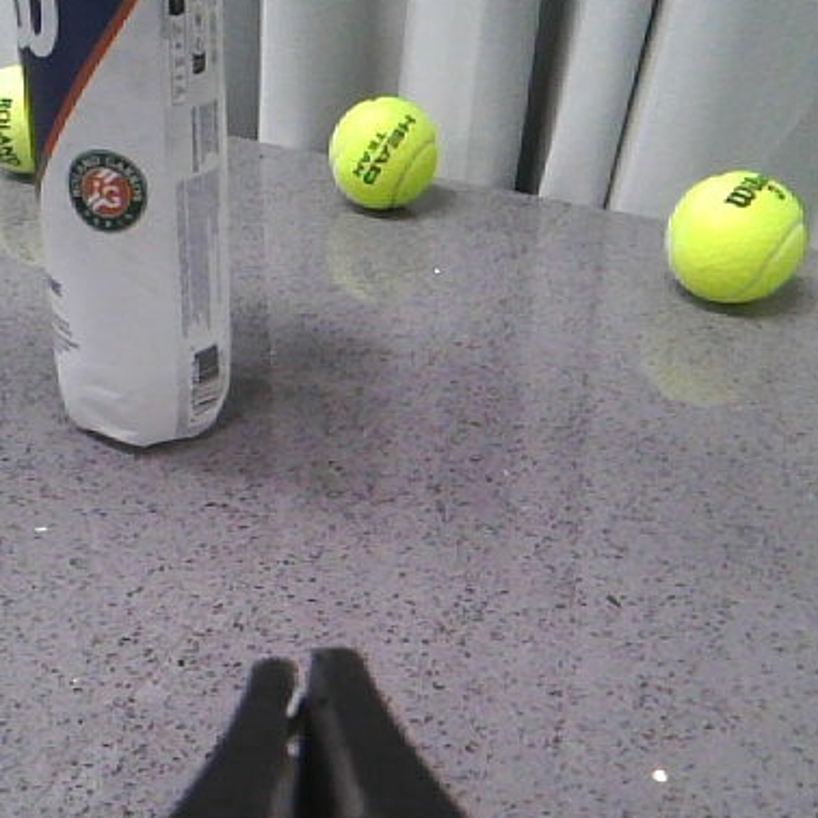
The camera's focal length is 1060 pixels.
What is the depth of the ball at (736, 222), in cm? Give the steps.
Actual size: about 6.6 cm
Edge pixels: (736, 172), (736, 301)
Size in the image = 301 - 172 = 129 px
Depth = focal length * actual size / size in the image = 1060 * 6.6 / 129 = 54.2 cm
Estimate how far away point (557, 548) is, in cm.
40.1
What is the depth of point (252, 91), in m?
0.774
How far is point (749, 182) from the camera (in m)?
0.544
